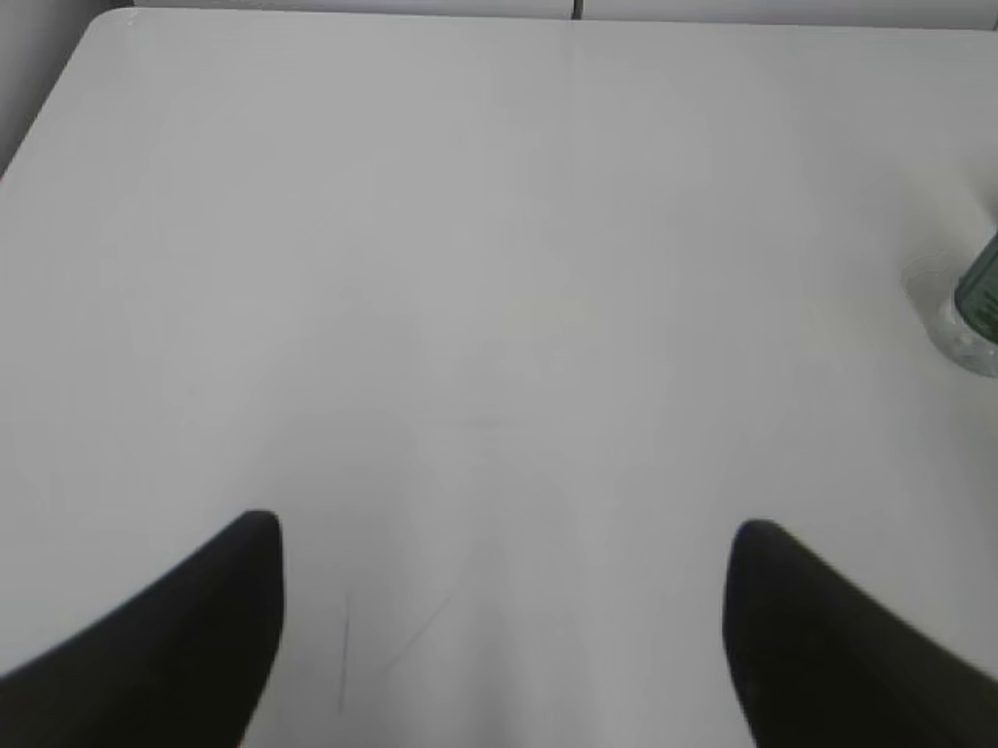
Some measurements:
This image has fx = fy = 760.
sideways offset of the bottle from fingertips: Right 0.26 m
camera range to the bottle: 0.44 m
